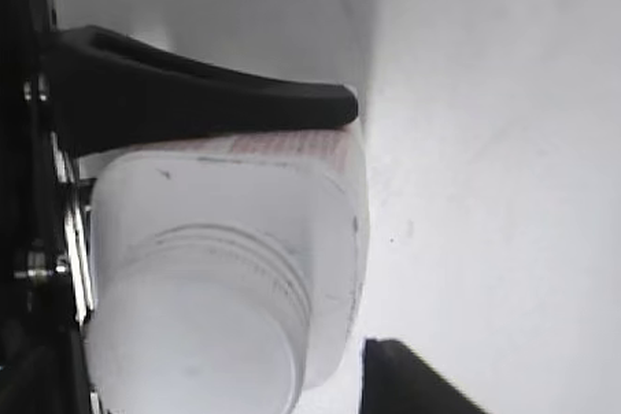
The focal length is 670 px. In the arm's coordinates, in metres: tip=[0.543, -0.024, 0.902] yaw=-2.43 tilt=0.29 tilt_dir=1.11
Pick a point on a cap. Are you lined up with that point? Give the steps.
Cap: at (193, 366)
Spot straight below the gripper: (210, 393)
Offset right in the image: about -0.001 m
Offset up in the image: about 0.009 m
Image right, in the arm's axes = (cos(yaw), sin(yaw)) = (cos(-2.43), sin(-2.43)) = (-0.757, -0.653)
Image up, in the arm's axes = (-sin(yaw), cos(yaw)) = (0.653, -0.757)
Move = offset right * image right + offset up * image up = -0.001 * (-0.757, -0.653) + 0.009 * (0.653, -0.757) = (0.007, -0.006) m
New position = tip + move = (0.543, -0.024) + (0.007, -0.006) = (0.550, -0.030) m
Distance to move = sqrt(0.007^2 + (-0.006)^2) = 0.009 m
Lined up (within 0.02 m)? 0.009 < 0.02, so yes
